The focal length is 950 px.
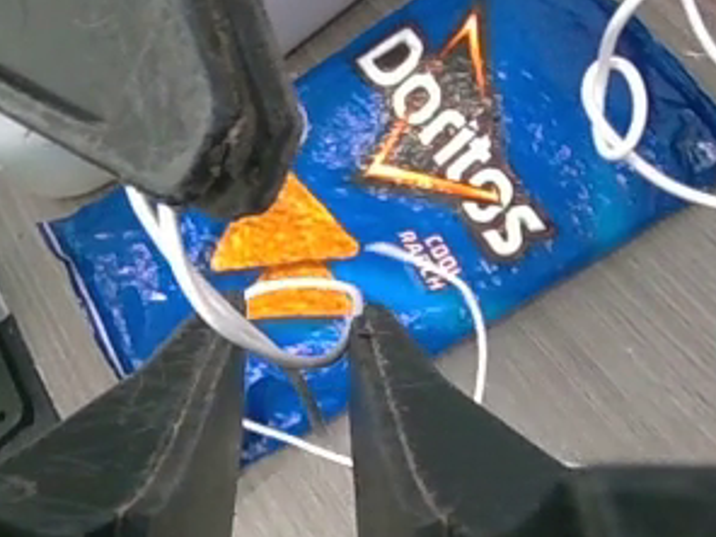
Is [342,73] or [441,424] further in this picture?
[342,73]

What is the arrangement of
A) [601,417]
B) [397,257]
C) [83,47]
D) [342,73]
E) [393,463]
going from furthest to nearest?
1. [342,73]
2. [397,257]
3. [601,417]
4. [83,47]
5. [393,463]

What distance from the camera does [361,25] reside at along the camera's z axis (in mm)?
513

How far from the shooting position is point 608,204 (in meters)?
0.414

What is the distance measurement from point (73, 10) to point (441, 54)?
363 millimetres

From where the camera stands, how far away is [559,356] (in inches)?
16.66

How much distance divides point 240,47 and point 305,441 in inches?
14.22

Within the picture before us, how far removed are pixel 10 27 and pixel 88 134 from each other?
1.8cm

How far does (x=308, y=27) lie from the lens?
50.9 cm

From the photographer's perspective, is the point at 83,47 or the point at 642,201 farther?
the point at 642,201

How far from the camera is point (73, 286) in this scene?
0.488 meters

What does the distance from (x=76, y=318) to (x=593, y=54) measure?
309 millimetres

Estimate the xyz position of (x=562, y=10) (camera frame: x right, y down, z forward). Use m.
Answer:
(0.097, -0.122, 0.446)

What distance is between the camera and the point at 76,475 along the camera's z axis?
0.078 m

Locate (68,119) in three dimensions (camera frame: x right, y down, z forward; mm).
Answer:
(-33, -17, 105)

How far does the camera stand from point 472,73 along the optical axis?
444mm

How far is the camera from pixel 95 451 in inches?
3.33

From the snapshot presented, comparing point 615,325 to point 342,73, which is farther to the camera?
point 342,73

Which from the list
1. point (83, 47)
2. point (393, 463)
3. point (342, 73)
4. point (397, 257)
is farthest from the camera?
point (342, 73)

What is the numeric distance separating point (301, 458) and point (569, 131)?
0.638ft

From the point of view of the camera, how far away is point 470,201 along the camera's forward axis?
1.426 feet

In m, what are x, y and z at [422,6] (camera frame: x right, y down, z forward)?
(0.032, -0.133, 0.473)

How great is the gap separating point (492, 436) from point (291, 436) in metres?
0.362
